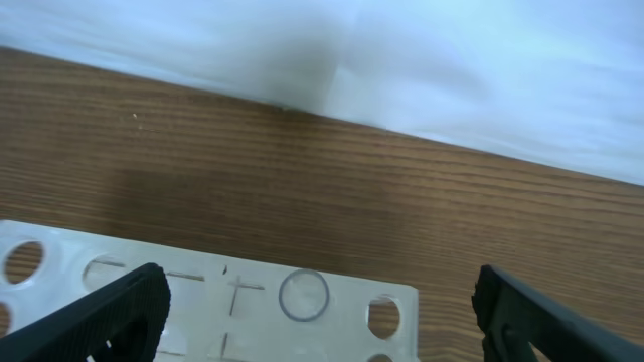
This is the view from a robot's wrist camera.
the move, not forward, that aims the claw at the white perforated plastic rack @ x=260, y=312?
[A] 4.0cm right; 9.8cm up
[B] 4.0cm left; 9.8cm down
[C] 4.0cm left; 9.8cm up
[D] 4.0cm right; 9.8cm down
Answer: B
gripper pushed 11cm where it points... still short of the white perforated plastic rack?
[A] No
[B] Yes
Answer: A
